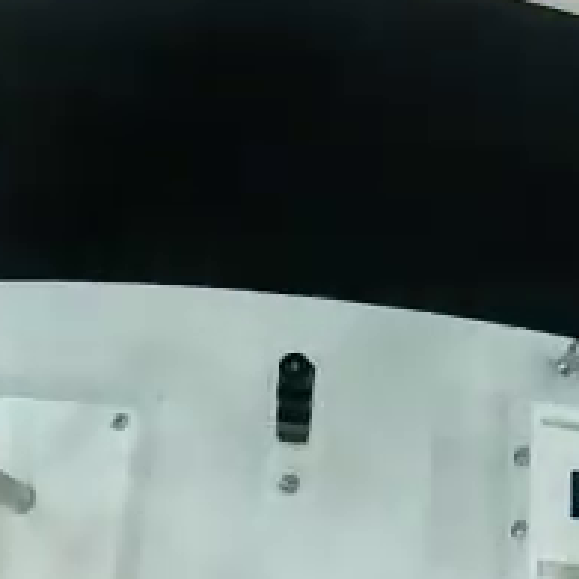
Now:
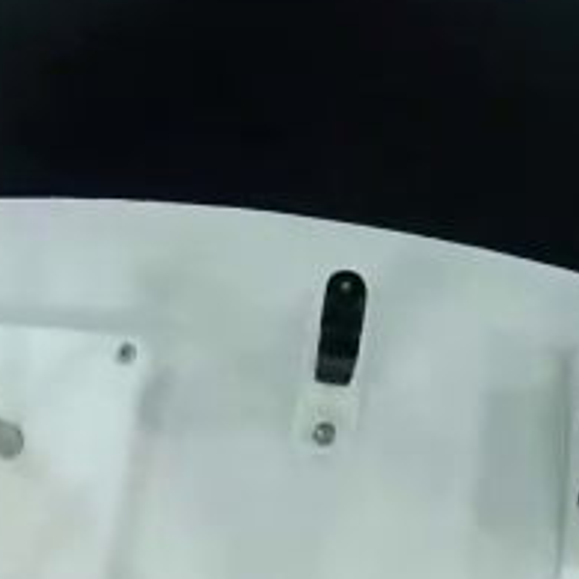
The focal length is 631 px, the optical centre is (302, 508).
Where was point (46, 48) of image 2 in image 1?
[36, 133]
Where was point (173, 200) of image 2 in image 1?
[156, 279]
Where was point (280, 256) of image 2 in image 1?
[249, 330]
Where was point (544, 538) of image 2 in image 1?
[488, 564]
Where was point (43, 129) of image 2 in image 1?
[37, 212]
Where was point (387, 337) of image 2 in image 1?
[343, 396]
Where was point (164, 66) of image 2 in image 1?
[143, 151]
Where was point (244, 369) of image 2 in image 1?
[221, 430]
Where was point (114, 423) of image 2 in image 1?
[112, 480]
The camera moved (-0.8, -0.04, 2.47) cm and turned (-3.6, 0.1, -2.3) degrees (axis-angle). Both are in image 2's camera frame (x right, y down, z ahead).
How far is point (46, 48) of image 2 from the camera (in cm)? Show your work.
In image 1: (36, 133)
Lens distortion: too large to triangulate
Estimated depth ≈ 17.1 cm
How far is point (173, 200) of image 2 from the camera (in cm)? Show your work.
In image 1: (156, 279)
Lens distortion: too large to triangulate
Estimated depth ≈ 15.9 cm
